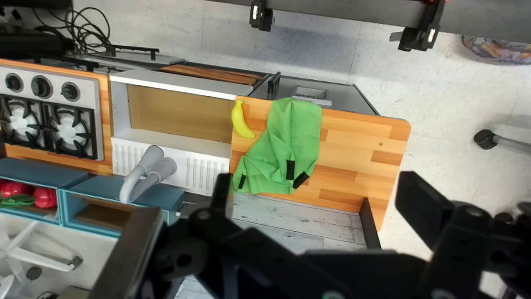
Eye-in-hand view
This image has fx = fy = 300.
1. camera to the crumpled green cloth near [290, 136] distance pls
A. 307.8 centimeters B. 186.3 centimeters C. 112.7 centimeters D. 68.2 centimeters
D
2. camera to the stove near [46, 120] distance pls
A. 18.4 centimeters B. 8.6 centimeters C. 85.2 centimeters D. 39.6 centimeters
C
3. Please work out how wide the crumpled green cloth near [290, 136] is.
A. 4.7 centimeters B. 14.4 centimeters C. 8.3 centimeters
B
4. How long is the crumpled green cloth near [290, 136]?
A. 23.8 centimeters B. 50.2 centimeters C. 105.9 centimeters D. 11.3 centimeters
A
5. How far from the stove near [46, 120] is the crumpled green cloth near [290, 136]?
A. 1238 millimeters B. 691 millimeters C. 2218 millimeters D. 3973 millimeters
B
